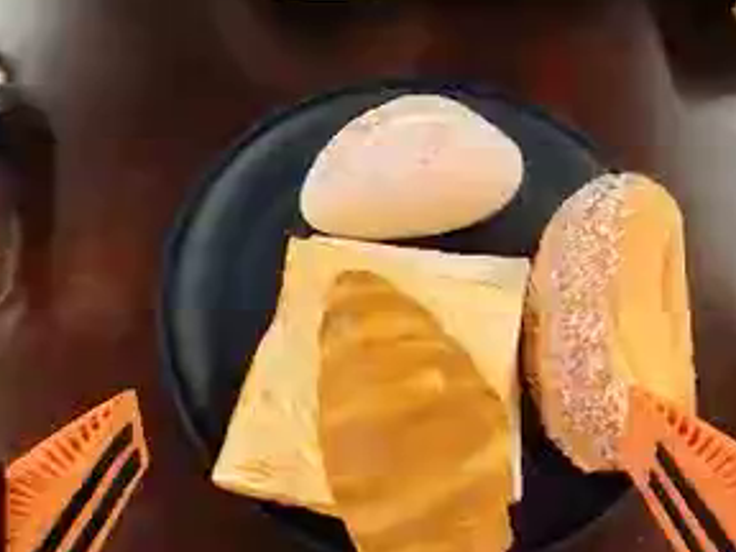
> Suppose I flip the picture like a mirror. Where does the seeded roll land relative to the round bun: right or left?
Left
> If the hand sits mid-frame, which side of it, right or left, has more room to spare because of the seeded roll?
Left
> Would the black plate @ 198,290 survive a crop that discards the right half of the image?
Yes
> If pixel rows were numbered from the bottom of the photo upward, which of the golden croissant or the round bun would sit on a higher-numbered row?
The round bun
